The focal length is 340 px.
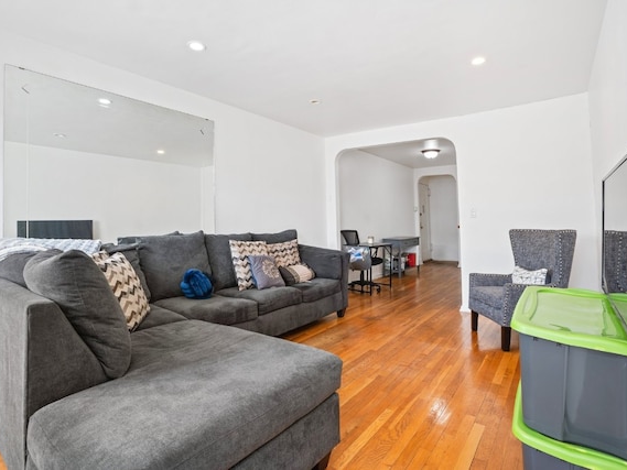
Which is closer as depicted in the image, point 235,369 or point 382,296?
point 235,369

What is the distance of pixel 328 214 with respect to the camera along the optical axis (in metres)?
5.14

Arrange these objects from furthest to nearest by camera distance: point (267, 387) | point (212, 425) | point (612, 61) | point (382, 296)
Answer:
point (382, 296) > point (612, 61) > point (267, 387) > point (212, 425)

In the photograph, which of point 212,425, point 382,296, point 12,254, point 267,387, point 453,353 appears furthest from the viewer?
point 382,296

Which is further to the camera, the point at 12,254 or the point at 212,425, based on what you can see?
the point at 12,254

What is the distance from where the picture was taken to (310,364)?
1.37 meters

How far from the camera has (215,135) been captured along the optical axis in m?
3.58

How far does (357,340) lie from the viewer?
3.05 meters

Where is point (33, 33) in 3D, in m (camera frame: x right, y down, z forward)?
(-1.85, -1.34, 2.35)

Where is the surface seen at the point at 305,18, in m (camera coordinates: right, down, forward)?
(-0.04, -1.35, 2.14)

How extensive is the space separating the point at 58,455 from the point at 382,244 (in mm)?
4975

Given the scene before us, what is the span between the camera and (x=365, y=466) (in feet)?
4.84

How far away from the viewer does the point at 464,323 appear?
351 cm

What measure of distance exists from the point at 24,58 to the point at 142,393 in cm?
253

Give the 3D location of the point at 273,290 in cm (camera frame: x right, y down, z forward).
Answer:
(-35, 49, 308)

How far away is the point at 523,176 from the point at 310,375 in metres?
3.50

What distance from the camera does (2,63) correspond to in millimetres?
2312

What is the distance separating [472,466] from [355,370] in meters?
1.06

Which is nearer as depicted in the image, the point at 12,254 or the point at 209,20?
the point at 12,254

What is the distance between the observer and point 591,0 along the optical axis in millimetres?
1941

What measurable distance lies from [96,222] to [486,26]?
3.14m

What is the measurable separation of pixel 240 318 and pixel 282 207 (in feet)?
6.57

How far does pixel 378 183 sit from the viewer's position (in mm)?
6612
